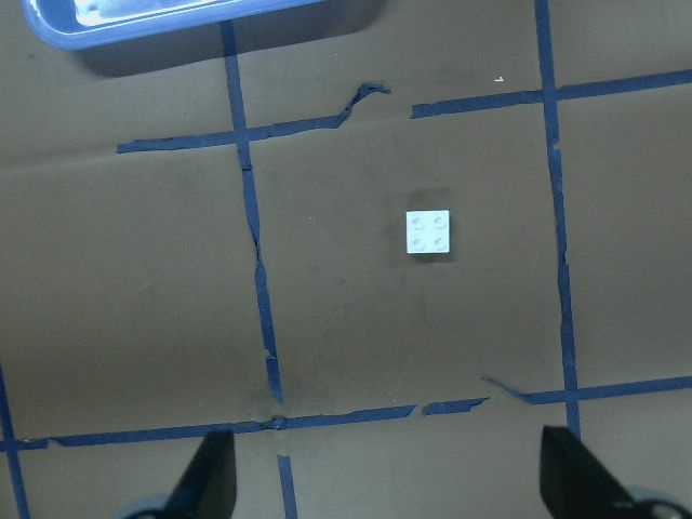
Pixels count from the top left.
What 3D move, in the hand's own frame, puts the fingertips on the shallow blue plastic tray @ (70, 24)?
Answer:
Left: 224mm; up: 211mm; forward: 245mm
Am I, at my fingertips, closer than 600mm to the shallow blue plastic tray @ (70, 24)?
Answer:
Yes
